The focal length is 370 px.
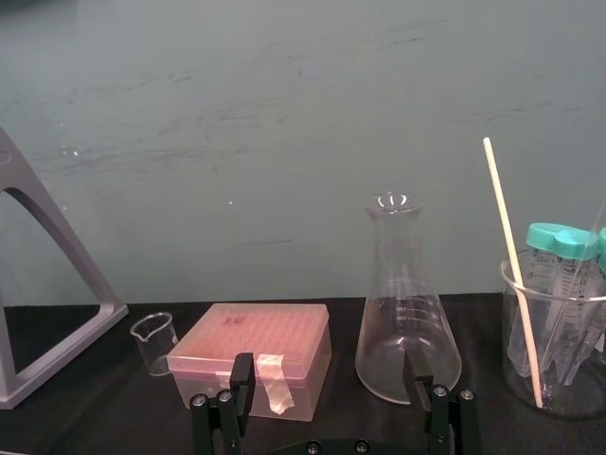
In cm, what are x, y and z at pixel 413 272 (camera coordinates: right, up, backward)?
(7.4, -2.7, -26.1)

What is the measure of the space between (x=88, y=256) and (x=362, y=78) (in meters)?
0.460

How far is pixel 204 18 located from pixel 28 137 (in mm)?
469

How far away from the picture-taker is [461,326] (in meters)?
0.351

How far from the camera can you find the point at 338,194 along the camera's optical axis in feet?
2.179

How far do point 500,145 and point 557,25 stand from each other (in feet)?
0.550

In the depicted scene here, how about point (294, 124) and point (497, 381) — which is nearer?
point (497, 381)

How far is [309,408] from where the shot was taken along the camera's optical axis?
0.272 m

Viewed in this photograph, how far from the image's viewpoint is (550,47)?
0.512 meters

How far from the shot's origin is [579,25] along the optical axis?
49.5 cm

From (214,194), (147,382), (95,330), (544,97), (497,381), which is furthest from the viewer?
(214,194)

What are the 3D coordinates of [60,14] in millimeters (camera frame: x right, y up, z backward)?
(-435, 386, -653)

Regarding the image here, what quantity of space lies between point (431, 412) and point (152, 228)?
0.748 meters

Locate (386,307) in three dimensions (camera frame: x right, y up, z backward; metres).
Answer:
(0.057, -0.053, -0.267)

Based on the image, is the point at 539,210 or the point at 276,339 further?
the point at 539,210

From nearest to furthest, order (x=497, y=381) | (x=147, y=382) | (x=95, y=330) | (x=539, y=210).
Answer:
(x=497, y=381)
(x=147, y=382)
(x=95, y=330)
(x=539, y=210)

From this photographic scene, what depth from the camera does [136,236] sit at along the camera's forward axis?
2.641ft

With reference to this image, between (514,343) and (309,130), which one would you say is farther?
(309,130)

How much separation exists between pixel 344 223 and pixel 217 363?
0.437 metres

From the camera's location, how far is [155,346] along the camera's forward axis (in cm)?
34.6

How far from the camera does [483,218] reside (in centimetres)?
62.1

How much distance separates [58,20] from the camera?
2.157ft

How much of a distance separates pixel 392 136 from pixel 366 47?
139 mm
